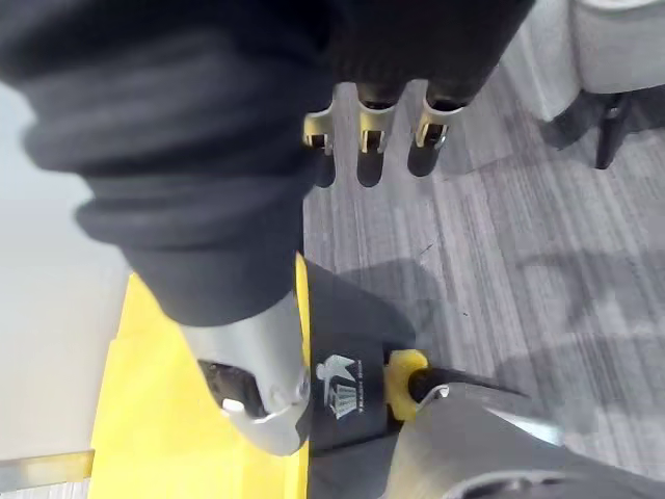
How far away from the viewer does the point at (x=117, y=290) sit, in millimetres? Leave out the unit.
506

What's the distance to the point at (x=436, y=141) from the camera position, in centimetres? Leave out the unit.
12.7

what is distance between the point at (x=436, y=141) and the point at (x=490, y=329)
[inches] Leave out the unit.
20.9

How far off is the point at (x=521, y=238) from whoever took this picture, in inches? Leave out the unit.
22.8

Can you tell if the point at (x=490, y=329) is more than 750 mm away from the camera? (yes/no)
No.

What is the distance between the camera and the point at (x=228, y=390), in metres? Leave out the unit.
0.069

